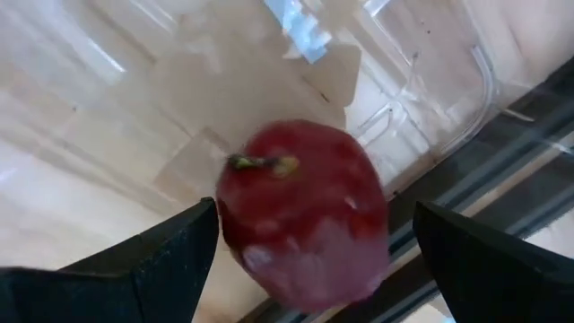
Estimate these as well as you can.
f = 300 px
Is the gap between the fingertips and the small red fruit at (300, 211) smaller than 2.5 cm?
Yes.
